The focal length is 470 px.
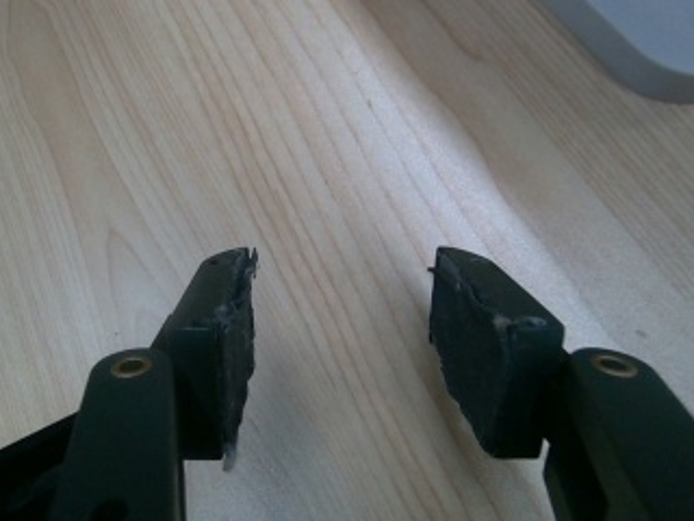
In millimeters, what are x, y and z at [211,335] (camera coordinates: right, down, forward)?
(-21, 11, 70)

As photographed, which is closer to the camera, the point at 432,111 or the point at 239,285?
the point at 239,285

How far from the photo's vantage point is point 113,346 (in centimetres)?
14.3

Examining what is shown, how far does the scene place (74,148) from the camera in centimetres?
16.4

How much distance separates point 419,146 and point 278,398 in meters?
0.083

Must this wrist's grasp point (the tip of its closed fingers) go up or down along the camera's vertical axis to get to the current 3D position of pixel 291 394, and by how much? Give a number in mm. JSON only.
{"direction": "down", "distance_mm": 31}

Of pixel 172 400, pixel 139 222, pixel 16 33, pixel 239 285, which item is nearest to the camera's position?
pixel 172 400

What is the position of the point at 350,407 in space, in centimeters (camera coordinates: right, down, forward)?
(0.1, 3.9, 12.8)

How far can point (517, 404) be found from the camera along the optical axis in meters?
0.076

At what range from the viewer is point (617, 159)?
0.430 feet

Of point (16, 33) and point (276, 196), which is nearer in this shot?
point (276, 196)

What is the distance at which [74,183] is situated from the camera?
0.525ft

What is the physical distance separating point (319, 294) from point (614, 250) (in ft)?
0.254

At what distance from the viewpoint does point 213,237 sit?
0.146 m

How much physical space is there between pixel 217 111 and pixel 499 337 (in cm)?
12.3

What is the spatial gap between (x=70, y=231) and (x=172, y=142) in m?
0.047

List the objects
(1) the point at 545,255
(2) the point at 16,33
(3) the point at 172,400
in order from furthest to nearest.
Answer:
(2) the point at 16,33 → (1) the point at 545,255 → (3) the point at 172,400

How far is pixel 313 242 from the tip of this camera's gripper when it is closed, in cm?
3.1

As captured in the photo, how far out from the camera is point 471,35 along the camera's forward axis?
0.479ft

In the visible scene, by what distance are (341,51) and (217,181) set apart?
0.058 metres

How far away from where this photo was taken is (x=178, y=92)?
16.0 centimetres

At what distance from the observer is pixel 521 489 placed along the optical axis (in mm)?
117

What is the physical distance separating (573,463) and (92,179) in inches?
6.39

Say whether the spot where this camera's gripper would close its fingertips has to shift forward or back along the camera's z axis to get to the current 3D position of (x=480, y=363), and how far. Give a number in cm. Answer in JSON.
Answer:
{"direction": "back", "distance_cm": 3.2}

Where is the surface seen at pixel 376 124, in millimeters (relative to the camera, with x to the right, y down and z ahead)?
(9, -41, 145)

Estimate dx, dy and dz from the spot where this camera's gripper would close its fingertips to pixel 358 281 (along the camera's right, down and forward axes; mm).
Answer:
(4, -1, 22)

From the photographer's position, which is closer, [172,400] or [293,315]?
[172,400]
